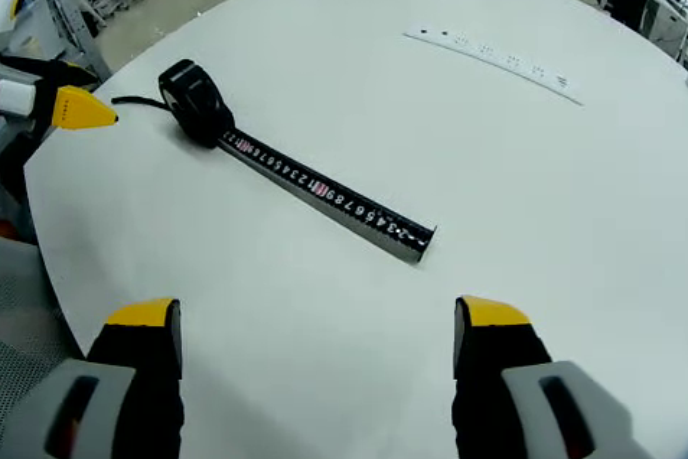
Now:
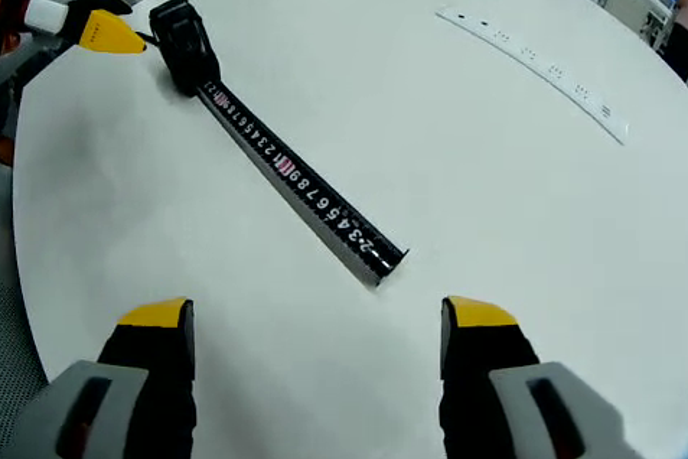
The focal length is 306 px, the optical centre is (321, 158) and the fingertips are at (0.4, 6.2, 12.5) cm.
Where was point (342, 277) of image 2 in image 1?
[385, 263]
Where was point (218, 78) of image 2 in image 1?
[234, 127]
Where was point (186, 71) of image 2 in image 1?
[206, 127]
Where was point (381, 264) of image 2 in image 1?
[418, 243]
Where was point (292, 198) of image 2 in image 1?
[333, 213]
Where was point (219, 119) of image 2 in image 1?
[247, 162]
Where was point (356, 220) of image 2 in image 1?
[390, 216]
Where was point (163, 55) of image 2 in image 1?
[176, 116]
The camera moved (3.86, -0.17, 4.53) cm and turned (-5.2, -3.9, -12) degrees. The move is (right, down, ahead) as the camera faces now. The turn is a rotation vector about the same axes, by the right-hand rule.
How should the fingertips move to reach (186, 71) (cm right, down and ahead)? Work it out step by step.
In image 1: (206, 127)
Lens distortion: too large to triangulate
Depth by eye ≈ 25.7 cm
Right of the camera ≈ -12.5 cm
Down from the camera ≈ -8.1 cm
From the fingertips = (right, down, depth) - fingertips = (-12.5, -8.1, 25.7) - (0.4, 6.2, 12.5) = (-12.9, -14.3, 13.2) cm
Between the fingers? no
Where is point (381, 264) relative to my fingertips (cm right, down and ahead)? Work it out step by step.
In image 1: (418, 243)
Lens distortion: too large to triangulate
Depth by eye ≈ 16.7 cm
Right of the camera ≈ 3.5 cm
Down from the camera ≈ 6.1 cm
From the fingertips = (right, down, depth) - fingertips = (3.5, 6.1, 16.7) - (0.4, 6.2, 12.5) = (3.1, -0.1, 4.2) cm
Between the fingers? no
